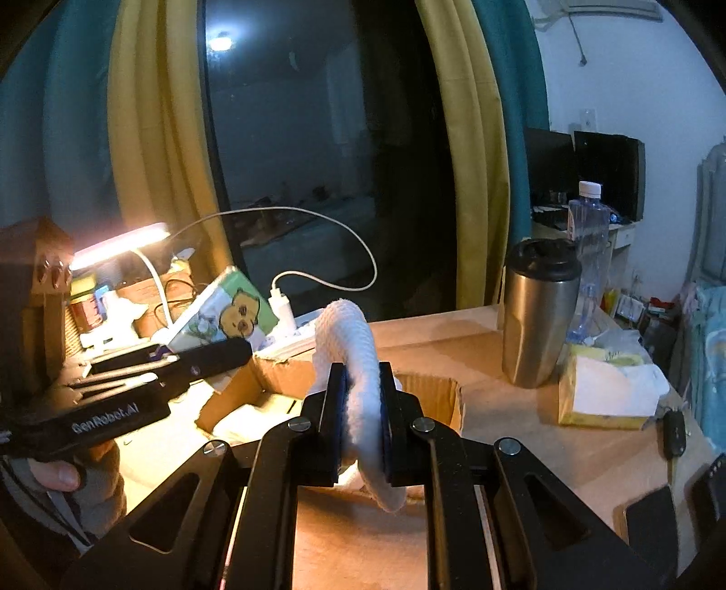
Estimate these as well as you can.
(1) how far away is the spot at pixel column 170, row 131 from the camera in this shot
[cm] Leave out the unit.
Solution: 40.5
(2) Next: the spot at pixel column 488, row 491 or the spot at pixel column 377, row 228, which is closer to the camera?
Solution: spot at pixel column 488, row 491
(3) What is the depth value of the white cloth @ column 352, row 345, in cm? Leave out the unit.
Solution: 12.1
